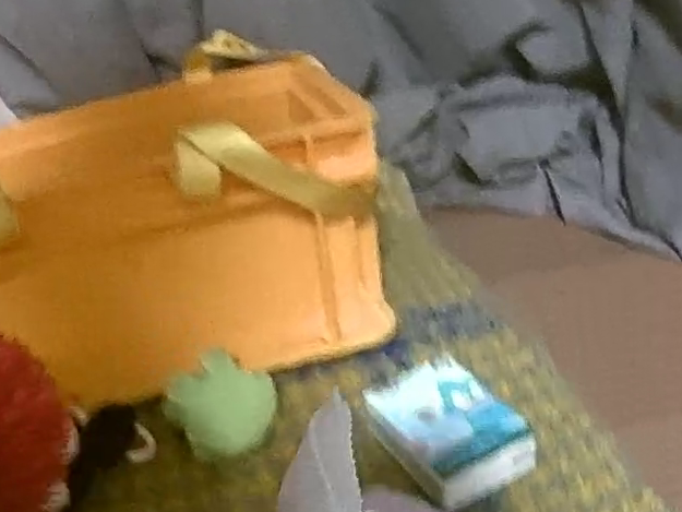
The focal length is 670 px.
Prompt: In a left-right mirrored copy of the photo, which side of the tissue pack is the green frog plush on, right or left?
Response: right

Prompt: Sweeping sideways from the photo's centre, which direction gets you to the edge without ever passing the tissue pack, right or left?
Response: left

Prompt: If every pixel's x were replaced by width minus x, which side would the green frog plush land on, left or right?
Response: right

